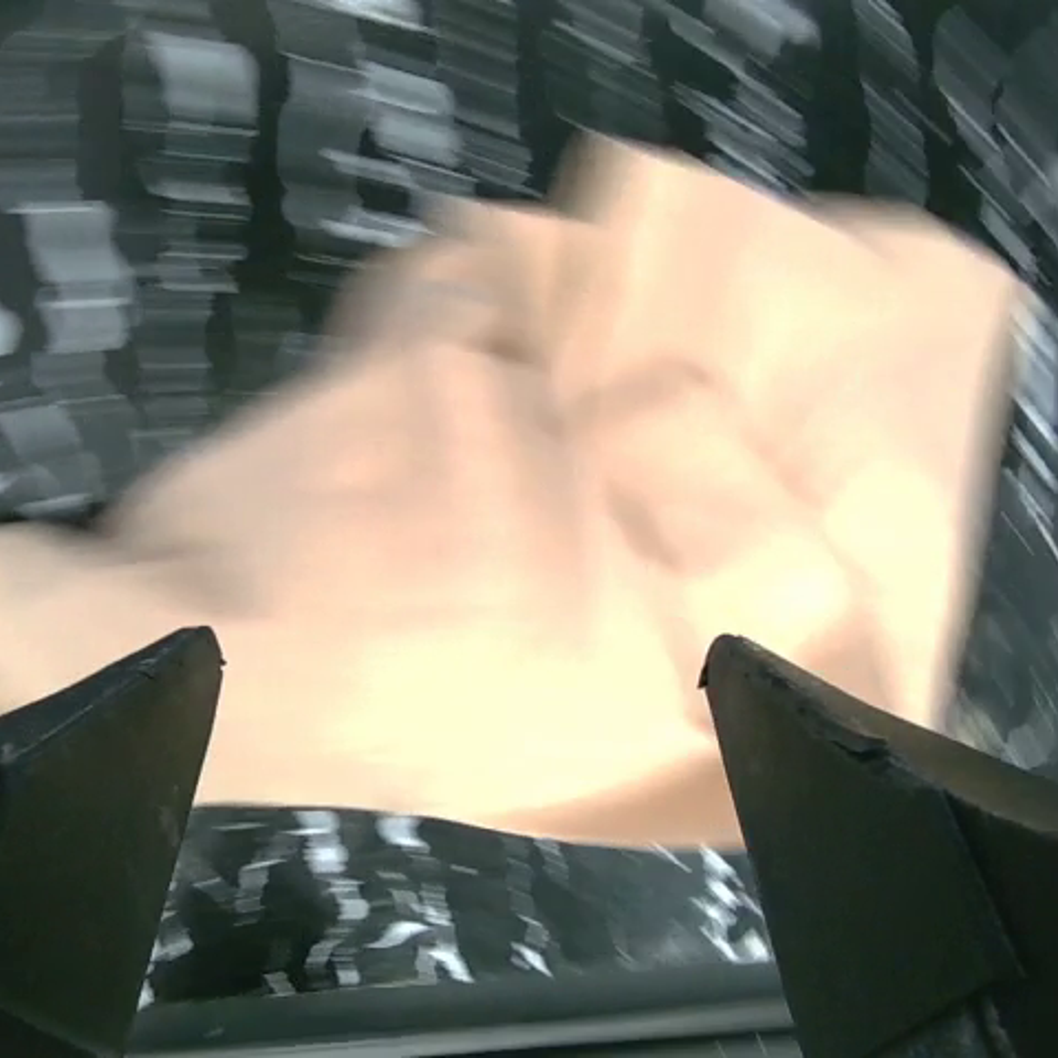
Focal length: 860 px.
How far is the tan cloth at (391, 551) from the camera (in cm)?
31.2
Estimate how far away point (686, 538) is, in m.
0.29
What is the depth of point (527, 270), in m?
0.29
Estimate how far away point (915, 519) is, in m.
0.29
